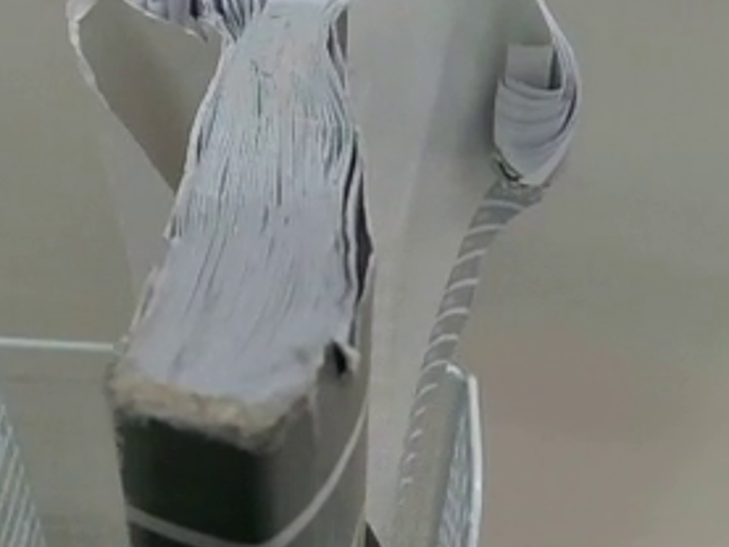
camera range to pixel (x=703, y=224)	41.0 cm
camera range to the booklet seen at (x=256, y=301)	6.5 cm
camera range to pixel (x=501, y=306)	44.4 cm
